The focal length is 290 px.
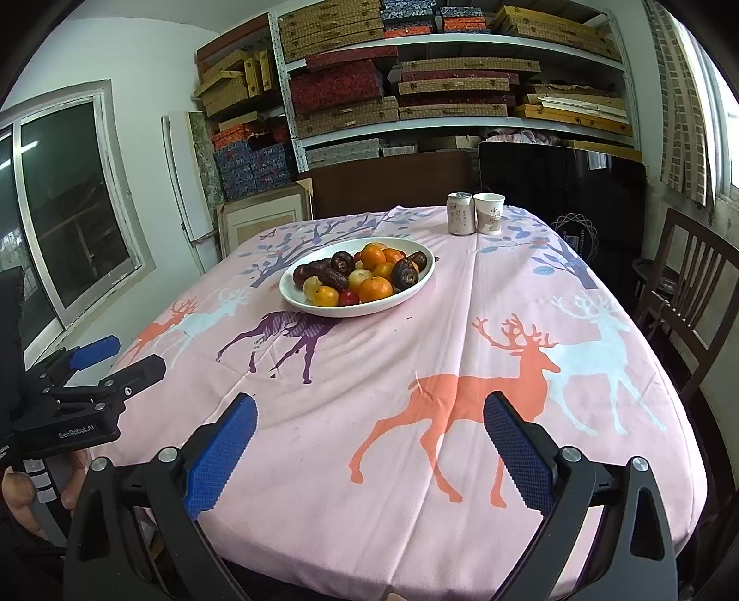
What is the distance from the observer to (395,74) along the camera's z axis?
1156mm

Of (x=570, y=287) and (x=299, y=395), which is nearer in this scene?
(x=299, y=395)

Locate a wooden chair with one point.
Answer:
(684, 301)

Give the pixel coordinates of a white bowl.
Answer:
(300, 301)

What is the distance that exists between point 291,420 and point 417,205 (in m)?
1.287

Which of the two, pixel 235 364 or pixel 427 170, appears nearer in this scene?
pixel 235 364

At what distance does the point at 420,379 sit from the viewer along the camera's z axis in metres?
0.278

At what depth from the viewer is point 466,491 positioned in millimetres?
171

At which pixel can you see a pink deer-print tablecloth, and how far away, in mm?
(462,347), 305 mm

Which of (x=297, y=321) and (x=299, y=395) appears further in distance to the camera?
(x=297, y=321)

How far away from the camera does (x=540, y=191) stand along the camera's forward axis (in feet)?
3.472

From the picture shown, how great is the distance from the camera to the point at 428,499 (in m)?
0.172

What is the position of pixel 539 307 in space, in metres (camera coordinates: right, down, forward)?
(0.225, -0.010, 0.333)

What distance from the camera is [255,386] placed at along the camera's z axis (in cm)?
31.0

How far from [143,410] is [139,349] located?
0.182 meters

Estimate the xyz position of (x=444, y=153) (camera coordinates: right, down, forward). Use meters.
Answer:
(0.348, -0.769, 1.172)

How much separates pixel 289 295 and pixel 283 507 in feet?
1.048

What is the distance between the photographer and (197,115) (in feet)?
3.911

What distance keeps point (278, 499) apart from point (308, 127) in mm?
1538

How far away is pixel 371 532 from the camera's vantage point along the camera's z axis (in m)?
0.155

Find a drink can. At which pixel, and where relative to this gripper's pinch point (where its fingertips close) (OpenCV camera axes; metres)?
(461, 214), offset (0.194, -0.256, 0.443)
